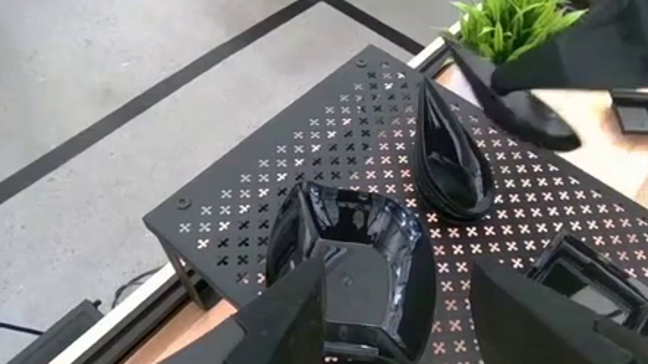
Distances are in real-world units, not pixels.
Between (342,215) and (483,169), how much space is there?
0.306 ft

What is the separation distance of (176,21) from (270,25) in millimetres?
363

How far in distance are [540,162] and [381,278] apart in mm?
147

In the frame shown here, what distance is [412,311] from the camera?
0.230 m

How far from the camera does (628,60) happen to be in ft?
0.720

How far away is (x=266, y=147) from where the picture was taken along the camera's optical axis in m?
0.316

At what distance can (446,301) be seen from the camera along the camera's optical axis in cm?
25.6

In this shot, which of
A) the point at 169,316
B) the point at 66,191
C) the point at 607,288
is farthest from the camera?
the point at 66,191

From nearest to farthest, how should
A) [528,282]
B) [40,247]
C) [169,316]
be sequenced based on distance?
[528,282] → [169,316] → [40,247]

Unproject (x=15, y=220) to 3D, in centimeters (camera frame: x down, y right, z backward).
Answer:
(11.0, -86.4, -138.5)

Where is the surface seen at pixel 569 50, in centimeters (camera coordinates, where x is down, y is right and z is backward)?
(-6.6, 12.4, -23.2)

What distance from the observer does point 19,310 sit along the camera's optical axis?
1234mm

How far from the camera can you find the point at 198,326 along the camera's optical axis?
382 mm

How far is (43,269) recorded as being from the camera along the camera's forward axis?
129.9 centimetres

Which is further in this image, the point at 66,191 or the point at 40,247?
the point at 66,191

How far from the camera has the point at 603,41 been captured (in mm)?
224

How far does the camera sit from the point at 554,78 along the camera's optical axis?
237 mm

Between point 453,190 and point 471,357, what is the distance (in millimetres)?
94

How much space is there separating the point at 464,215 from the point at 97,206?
1.356 metres

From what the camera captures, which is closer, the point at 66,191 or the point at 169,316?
the point at 169,316

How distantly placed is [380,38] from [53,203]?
1.271 m

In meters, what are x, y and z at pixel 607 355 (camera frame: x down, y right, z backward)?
(0.022, 0.037, -0.058)

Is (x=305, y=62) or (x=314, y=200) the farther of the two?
(x=305, y=62)
